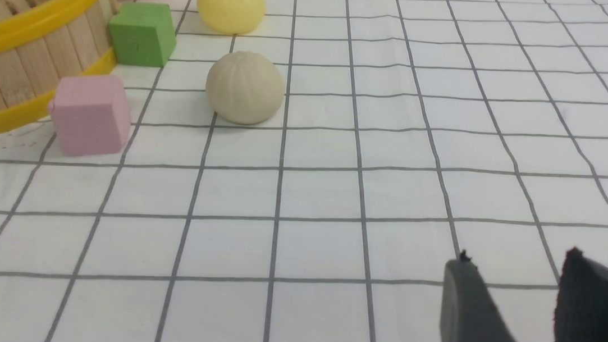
For this image, determine the depth of the point at x=161, y=32.
The depth is 0.381 m.
Depth difference? the point at x=302, y=155 vs. the point at x=438, y=316.
Around 0.083 m deeper.
Tell me how far it is between the point at x=438, y=316 and the point at x=26, y=227.
Roughly 0.218 m.
